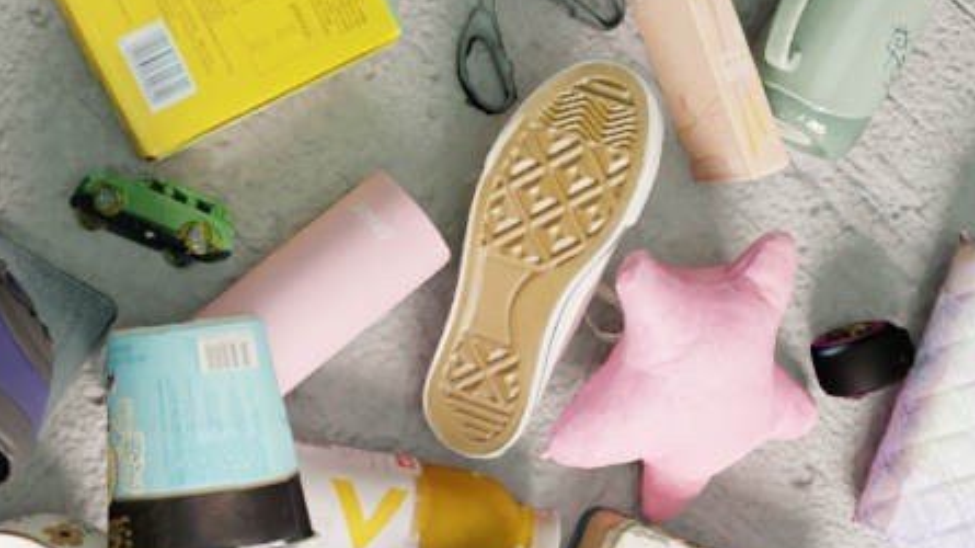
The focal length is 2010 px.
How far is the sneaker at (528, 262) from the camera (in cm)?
113.5
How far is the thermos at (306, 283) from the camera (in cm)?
110.7
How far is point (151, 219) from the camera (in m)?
1.076
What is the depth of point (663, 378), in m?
1.109
